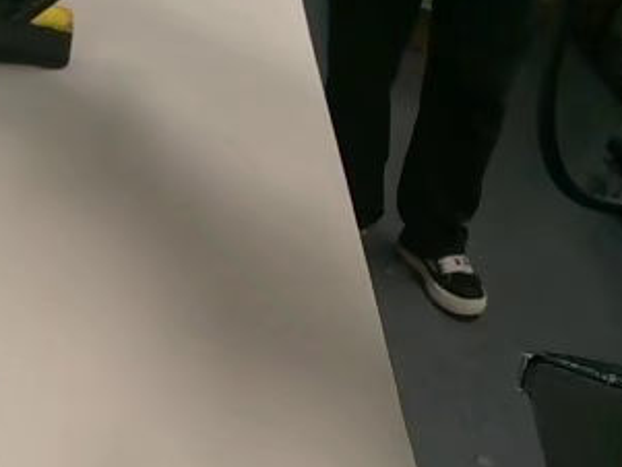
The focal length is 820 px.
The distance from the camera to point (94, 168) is 34.0 cm.
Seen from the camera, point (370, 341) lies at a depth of 29.9 cm.
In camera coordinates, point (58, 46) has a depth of 40.2 cm.
